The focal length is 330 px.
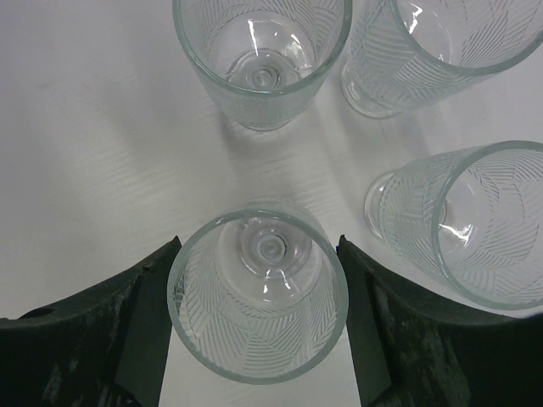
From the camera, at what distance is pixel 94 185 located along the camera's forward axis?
0.24 meters

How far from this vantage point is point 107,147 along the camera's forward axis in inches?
9.33

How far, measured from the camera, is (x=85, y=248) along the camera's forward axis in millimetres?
240

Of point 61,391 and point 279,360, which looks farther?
point 279,360

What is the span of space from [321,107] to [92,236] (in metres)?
0.19

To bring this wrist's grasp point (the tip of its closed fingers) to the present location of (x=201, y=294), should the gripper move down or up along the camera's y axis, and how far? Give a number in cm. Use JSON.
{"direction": "down", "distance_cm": 1.9}

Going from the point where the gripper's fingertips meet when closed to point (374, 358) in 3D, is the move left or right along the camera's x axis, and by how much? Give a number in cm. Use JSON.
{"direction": "right", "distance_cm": 3.6}

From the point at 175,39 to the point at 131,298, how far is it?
0.20 metres

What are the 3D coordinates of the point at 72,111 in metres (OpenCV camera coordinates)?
(-0.144, -0.067, 0.235)

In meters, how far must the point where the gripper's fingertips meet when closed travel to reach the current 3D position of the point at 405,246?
0.07

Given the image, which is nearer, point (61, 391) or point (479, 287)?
point (61, 391)

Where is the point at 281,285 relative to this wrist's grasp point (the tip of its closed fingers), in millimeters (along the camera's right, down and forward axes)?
(10, 25, 35)

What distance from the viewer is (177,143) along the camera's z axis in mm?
238

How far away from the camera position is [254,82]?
0.24m

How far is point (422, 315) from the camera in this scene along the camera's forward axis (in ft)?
0.23

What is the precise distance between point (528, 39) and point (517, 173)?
0.05 metres

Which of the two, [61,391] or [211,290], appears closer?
[61,391]

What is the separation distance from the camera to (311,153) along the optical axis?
0.787 feet

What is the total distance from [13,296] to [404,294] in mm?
276

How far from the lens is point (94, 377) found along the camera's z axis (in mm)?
75

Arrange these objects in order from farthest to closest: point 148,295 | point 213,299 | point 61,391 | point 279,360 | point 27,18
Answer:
point 27,18
point 213,299
point 279,360
point 148,295
point 61,391

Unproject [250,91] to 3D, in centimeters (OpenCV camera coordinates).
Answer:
(-0.9, -4.3, 12.6)

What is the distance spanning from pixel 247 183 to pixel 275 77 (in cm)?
7.8

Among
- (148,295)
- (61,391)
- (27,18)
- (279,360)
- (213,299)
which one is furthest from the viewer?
(27,18)

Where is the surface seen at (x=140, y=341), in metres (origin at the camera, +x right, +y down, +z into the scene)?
(-0.040, 0.041, 0.100)

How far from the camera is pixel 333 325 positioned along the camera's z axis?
0.407 feet

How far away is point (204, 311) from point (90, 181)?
0.15 meters
